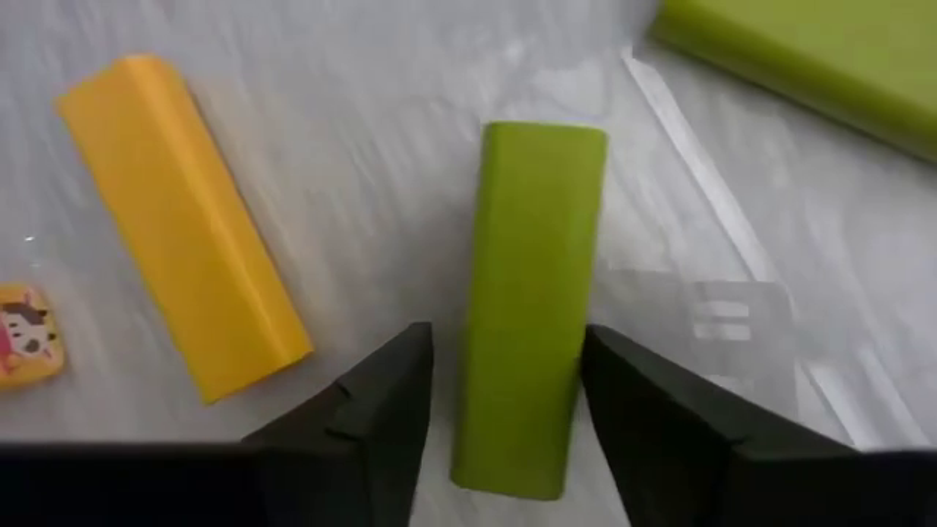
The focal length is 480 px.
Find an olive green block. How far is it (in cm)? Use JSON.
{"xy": [527, 293], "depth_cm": 8.2}
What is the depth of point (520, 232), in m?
0.081
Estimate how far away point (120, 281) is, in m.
0.103
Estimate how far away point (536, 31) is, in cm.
8.9
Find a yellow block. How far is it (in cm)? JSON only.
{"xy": [183, 220], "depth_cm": 9.5}
